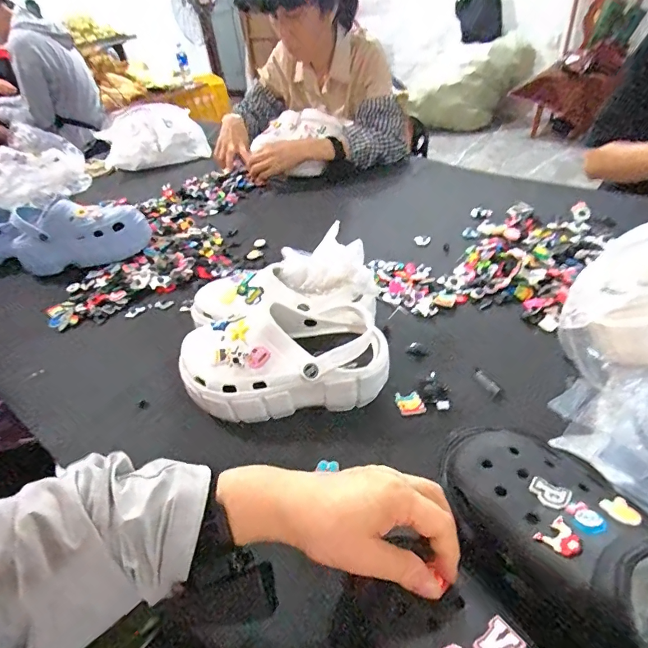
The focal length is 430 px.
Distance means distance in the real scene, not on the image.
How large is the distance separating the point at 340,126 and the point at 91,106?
1432 millimetres

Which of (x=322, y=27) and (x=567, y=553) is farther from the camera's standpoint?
(x=322, y=27)

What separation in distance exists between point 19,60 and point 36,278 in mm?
1402

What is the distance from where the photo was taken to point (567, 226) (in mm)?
754

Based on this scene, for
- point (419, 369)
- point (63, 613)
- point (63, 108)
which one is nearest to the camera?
point (63, 613)

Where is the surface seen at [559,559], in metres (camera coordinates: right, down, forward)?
(0.150, 0.150, 0.272)

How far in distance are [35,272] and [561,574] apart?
0.958m

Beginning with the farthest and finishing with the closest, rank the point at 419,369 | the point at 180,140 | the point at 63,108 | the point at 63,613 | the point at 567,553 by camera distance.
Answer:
the point at 63,108, the point at 180,140, the point at 419,369, the point at 567,553, the point at 63,613

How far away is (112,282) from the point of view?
762mm

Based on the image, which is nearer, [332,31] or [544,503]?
[544,503]

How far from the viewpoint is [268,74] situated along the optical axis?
1.228 m

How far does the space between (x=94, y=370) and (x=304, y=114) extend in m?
0.757

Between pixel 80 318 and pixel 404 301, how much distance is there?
0.527m

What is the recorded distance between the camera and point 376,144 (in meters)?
1.020

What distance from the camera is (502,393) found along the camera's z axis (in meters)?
0.488

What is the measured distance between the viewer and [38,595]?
232 mm

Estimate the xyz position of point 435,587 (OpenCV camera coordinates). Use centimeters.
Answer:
(7.2, 17.0, 27.6)

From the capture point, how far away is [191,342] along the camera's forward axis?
1.656 ft

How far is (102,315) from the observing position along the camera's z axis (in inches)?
27.91

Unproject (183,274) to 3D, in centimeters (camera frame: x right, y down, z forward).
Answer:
(-25.2, -8.8, 76.3)

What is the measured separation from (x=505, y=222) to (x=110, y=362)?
2.363 ft

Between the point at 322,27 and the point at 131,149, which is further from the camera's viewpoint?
the point at 131,149

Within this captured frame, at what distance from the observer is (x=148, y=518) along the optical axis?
0.826 feet
